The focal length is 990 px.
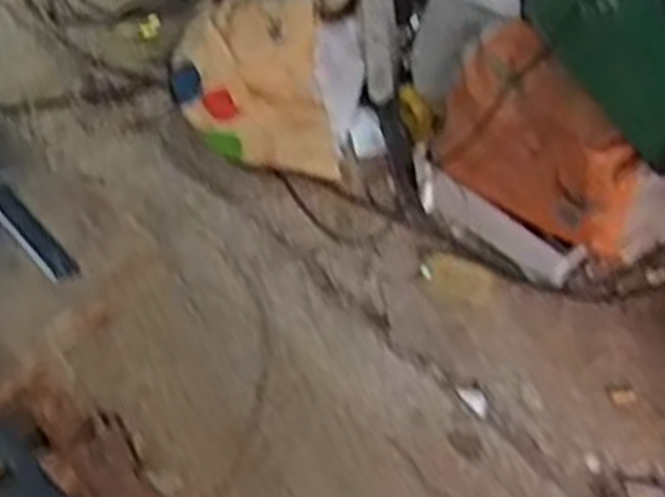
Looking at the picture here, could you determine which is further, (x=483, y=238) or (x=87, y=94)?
(x=87, y=94)

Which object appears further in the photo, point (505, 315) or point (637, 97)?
point (505, 315)

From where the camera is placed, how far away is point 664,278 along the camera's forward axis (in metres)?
1.608

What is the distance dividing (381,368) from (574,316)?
32.2 centimetres

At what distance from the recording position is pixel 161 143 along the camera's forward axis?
1.827 metres

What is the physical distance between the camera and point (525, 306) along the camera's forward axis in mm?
1605

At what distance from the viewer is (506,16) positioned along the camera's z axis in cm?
153.3

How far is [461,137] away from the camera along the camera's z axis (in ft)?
4.986

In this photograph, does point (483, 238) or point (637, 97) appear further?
point (483, 238)

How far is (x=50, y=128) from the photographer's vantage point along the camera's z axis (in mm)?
1845

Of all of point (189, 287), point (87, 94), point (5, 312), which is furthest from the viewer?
point (87, 94)

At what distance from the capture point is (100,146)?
6.006ft

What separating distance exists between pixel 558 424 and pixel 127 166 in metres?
0.879

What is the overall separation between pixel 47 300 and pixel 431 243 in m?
1.102

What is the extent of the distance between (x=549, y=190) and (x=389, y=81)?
1.633ft

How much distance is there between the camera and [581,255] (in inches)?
59.41

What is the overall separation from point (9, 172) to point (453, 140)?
3.096 feet

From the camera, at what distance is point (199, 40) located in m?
1.788

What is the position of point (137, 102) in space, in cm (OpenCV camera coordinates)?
(-36.7, -27.6, 187.6)

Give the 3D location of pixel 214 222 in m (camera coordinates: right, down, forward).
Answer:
(-0.206, -0.045, 1.734)

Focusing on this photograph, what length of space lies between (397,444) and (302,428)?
149 mm

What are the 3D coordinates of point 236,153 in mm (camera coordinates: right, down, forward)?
(-170, -167, 1752)

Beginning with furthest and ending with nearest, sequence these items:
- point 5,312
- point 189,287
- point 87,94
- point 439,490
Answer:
1. point 87,94
2. point 189,287
3. point 439,490
4. point 5,312
